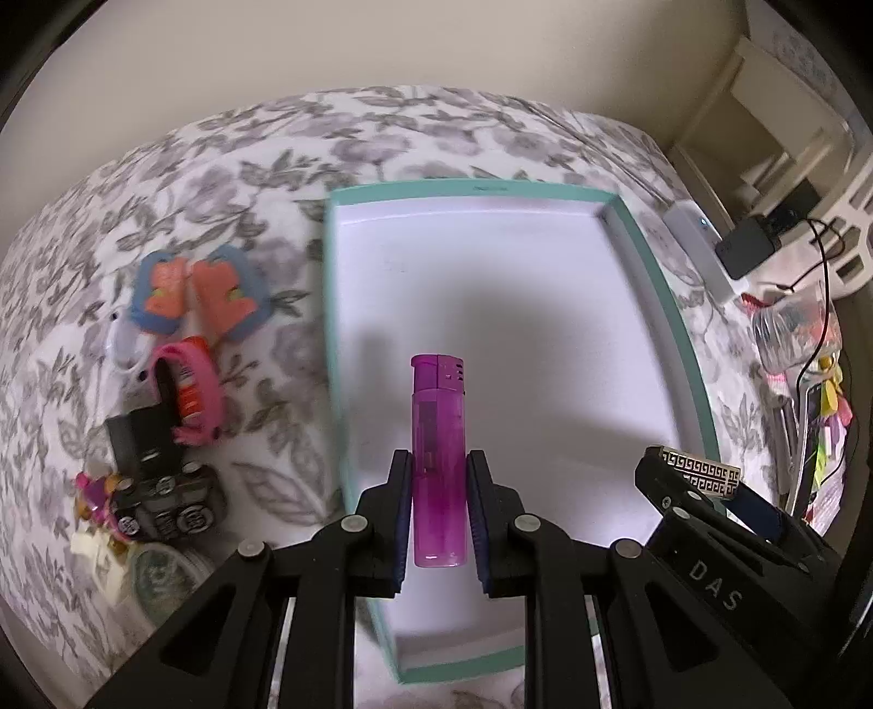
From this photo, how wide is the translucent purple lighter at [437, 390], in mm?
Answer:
18
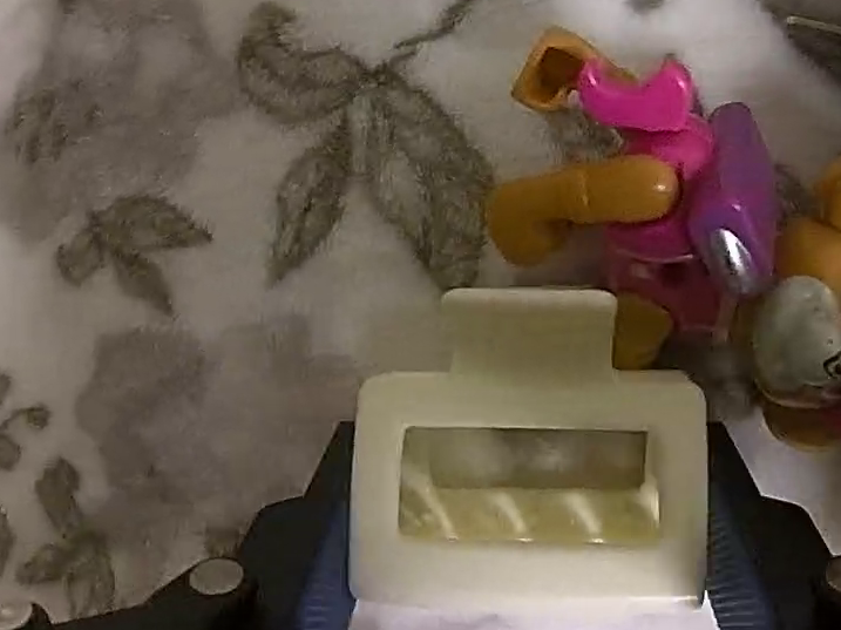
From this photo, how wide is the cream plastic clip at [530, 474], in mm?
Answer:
50
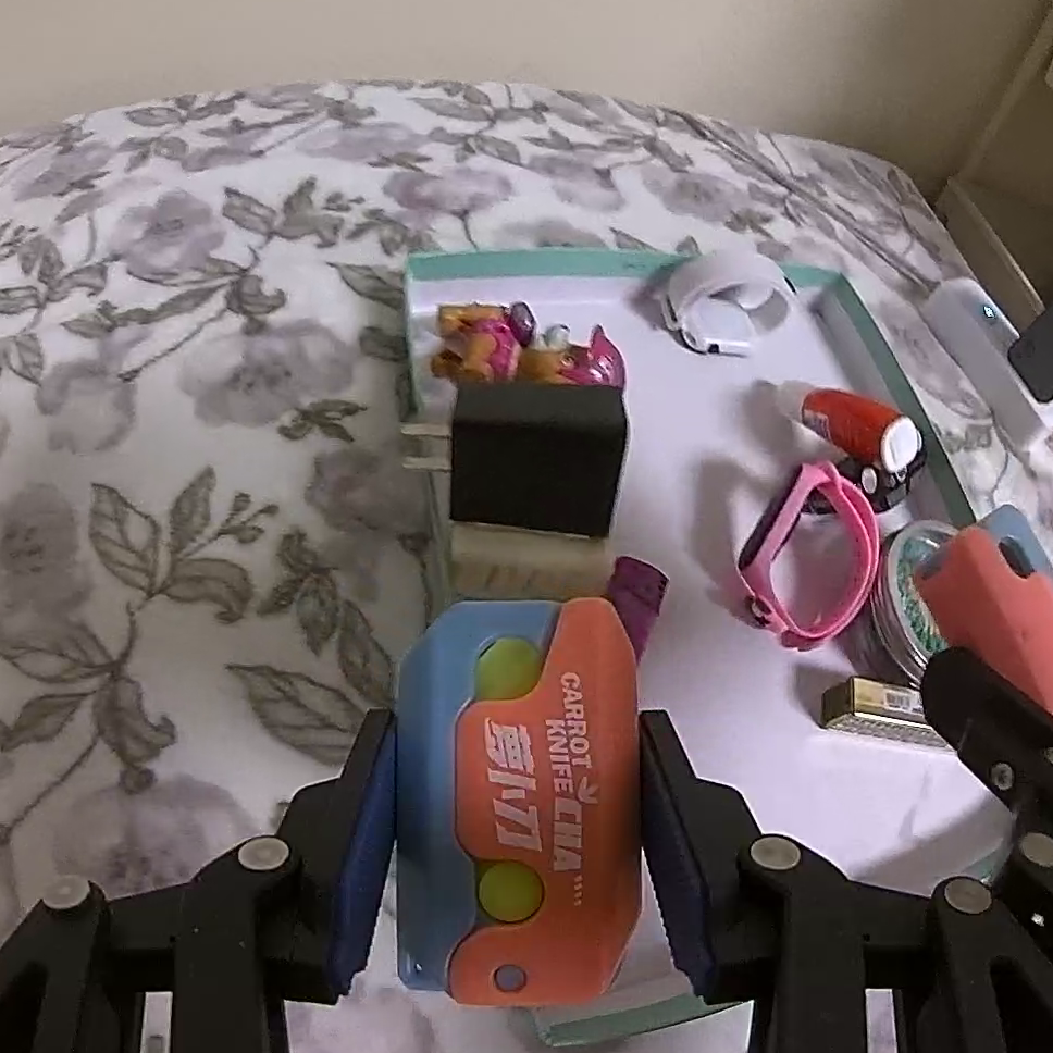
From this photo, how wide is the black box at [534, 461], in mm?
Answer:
49
